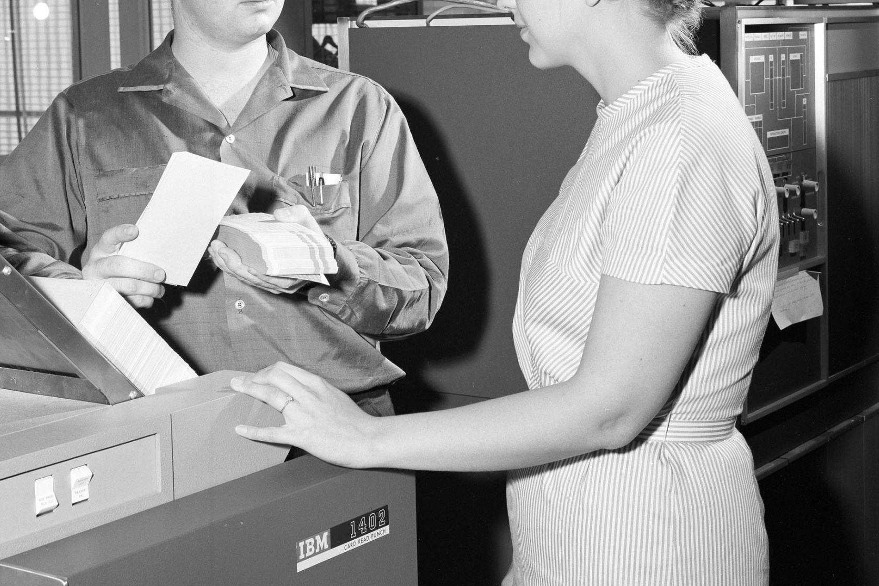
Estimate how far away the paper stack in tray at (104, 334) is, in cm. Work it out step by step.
Opposite edges: (35, 277), (152, 393)
Physical size ≈ 14.8 cm
Size in the image = √((152 − 35)² + (393 − 277)²) = 165 px
Focal length ≈ 1290 px
Distance from the camera = focal length × physical size / size in the image = 1290 × 14.8 / 165 = 115.7 cm
